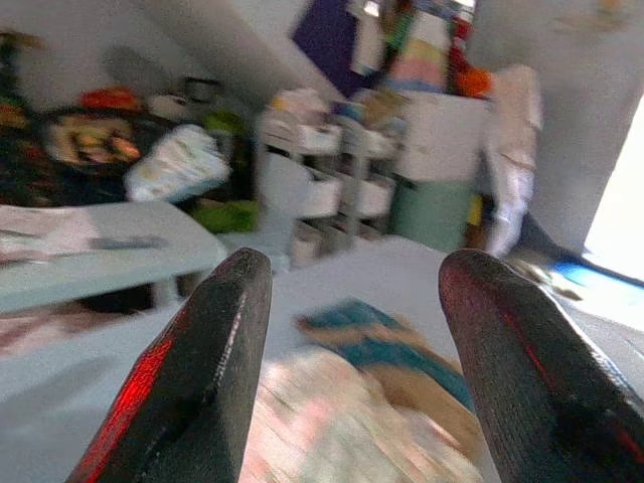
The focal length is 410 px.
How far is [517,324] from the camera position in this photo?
68mm

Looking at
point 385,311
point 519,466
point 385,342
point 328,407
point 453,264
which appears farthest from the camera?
point 385,311

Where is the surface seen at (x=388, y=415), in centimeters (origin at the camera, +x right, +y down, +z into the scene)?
(4.3, 10.9, 24.9)

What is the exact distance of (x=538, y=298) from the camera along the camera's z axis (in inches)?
2.86

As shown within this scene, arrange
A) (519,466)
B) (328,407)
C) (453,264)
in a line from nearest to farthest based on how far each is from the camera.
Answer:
(519,466), (453,264), (328,407)

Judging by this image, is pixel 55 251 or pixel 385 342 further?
pixel 55 251

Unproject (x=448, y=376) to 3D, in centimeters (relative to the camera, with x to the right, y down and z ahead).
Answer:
(9.4, 10.2, 29.5)

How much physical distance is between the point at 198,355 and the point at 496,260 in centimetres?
6.8

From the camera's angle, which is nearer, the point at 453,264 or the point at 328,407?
the point at 453,264

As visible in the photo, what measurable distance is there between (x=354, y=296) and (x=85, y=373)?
0.27 m

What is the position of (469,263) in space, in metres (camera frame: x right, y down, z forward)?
(0.034, 0.006, 0.093)

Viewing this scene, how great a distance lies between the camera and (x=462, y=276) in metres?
0.09

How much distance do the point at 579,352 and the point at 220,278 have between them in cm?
6.3

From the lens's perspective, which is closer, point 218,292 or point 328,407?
point 218,292

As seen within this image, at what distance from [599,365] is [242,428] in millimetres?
60

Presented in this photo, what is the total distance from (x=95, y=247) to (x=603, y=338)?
1067mm

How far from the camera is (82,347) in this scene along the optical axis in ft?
1.05

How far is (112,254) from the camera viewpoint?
3.350ft

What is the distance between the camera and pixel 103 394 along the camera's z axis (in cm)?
28.0

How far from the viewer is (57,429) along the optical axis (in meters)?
0.25

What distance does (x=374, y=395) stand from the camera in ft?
0.88

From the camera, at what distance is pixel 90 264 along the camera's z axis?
0.97 metres
